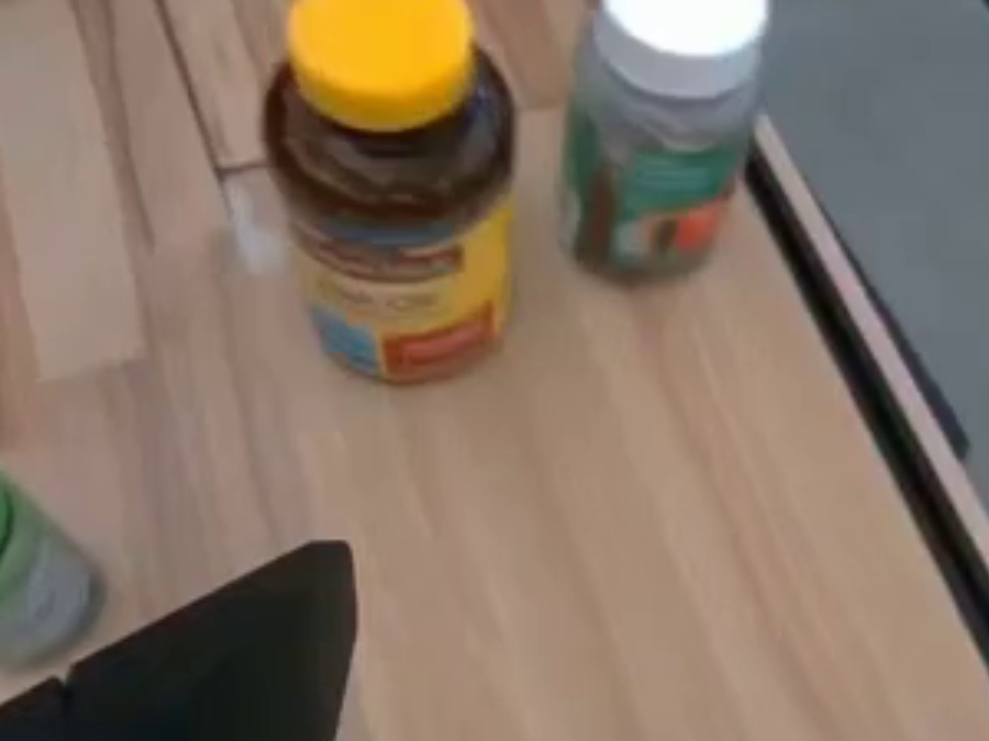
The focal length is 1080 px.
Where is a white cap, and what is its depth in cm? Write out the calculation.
Pixel: (687, 1)
Edge pixels: (601, 6), (764, 29)
Apparent size = sqrt((764 - 601)**2 + (29 - 6)**2) = 165 px
Actual size ~ 4.8 cm
Distance = focal length * actual size / apparent size = 1080 * 4.8 / 165 = 31.4 cm
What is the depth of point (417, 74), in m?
0.268
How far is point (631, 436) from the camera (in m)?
0.377
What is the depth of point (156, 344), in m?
0.427
